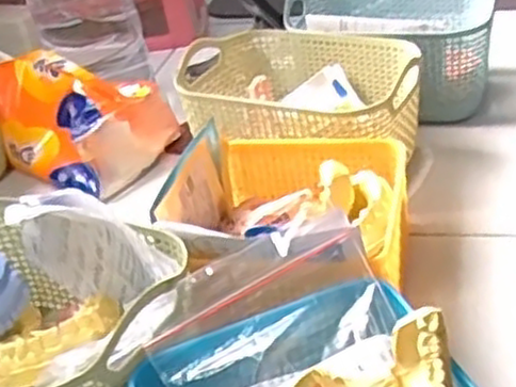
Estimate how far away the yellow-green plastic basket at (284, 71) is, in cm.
57.5
